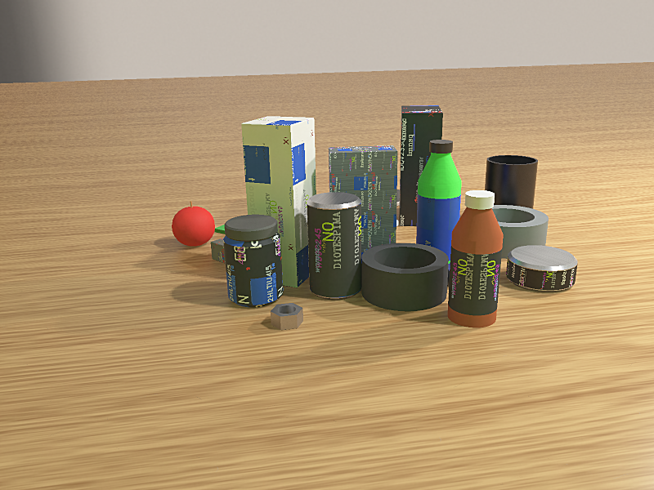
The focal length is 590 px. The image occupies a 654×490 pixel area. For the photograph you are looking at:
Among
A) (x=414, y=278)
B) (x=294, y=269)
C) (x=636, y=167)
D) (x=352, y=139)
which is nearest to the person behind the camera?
(x=414, y=278)

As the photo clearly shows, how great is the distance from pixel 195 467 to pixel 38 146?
167.7 centimetres

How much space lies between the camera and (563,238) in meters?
0.919

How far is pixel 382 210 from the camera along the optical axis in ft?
2.523

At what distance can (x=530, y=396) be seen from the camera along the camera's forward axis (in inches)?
20.55

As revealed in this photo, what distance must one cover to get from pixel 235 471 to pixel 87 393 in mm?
187

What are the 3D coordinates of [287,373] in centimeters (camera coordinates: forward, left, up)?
(56.6, 3.8, -12.5)

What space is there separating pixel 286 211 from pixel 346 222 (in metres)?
0.085

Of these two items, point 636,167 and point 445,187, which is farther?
point 636,167

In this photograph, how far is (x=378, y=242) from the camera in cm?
78.4

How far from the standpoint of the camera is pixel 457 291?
643 millimetres

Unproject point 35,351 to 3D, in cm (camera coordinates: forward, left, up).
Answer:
(61.8, 30.7, -11.3)

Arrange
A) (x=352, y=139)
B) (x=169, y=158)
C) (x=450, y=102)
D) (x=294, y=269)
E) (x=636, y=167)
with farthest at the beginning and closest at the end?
(x=450, y=102), (x=352, y=139), (x=169, y=158), (x=636, y=167), (x=294, y=269)

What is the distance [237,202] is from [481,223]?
0.648m

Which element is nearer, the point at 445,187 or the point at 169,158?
the point at 445,187

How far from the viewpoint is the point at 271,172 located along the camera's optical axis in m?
0.719

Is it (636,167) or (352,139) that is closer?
(636,167)

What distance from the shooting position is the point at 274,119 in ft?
2.419

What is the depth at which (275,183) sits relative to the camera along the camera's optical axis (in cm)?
72.1

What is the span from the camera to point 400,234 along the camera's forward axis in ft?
3.120

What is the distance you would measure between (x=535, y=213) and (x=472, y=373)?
40.5cm

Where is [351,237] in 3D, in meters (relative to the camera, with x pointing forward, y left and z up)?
(0.696, -0.029, 0.009)

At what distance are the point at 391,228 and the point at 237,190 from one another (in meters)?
0.556
